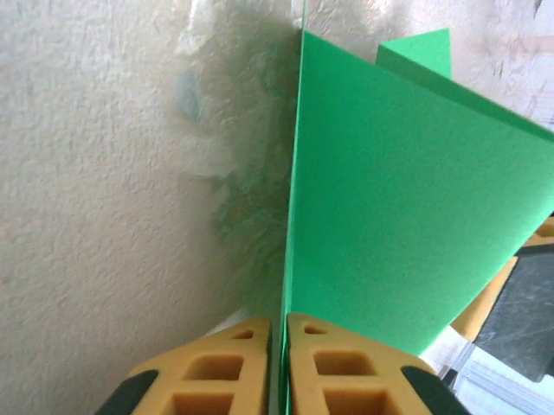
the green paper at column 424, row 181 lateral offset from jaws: Right 4 centimeters
